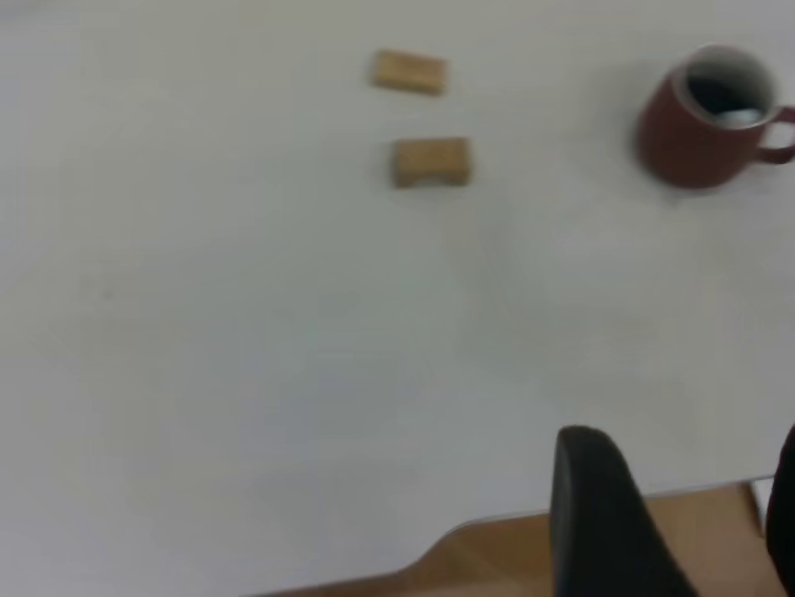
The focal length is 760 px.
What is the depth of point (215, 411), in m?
0.541
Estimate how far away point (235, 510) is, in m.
0.517
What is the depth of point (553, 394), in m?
0.553
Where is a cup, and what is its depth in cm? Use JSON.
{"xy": [701, 123], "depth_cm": 54.8}
